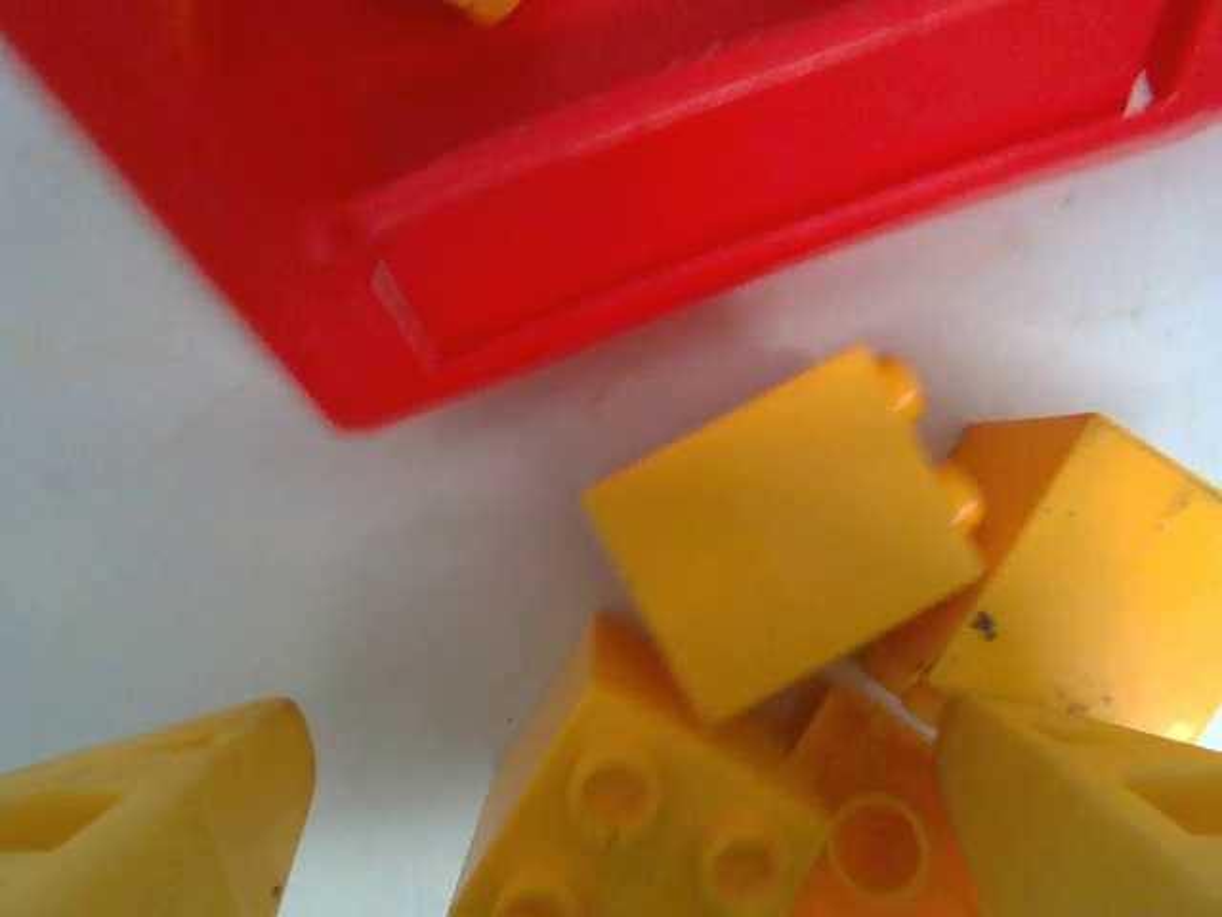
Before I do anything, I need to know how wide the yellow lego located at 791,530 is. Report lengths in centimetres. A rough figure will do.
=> 4
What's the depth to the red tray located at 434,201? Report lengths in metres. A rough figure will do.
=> 0.08
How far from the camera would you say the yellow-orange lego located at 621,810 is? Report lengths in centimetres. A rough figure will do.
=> 8
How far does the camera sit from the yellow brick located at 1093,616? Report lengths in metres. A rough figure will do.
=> 0.09
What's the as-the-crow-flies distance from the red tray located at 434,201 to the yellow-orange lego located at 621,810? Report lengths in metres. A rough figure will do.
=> 0.07
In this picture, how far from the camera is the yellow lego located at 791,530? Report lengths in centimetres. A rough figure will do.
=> 9
